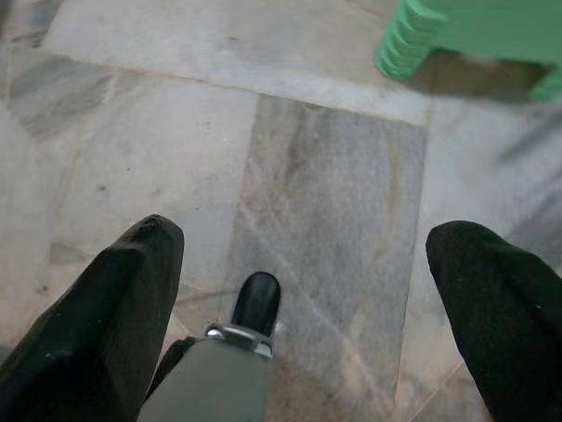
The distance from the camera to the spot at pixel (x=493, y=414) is 7.5 centimeters.
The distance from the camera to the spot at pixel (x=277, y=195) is 68.8 centimeters.
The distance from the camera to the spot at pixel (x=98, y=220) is 68.4 centimeters.
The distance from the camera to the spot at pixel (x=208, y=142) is 70.3 centimeters.
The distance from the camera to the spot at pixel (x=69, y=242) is 68.0 centimeters.
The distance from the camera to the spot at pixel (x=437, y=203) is 68.6 centimeters.
